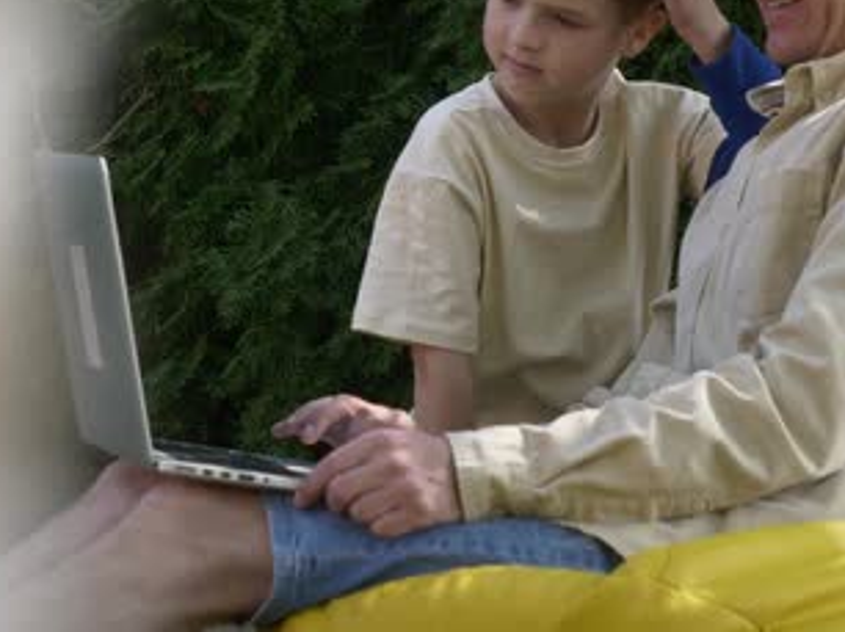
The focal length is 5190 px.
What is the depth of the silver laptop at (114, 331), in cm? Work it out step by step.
Edges: (50, 151), (279, 492)
True size ~ 28.3 cm
Apparent size = sqrt((279 - 50)**2 + (492 - 151)**2) = 411 px
Depth = focal length * true size / apparent size = 5190 * 28.3 / 411 = 357.4 cm
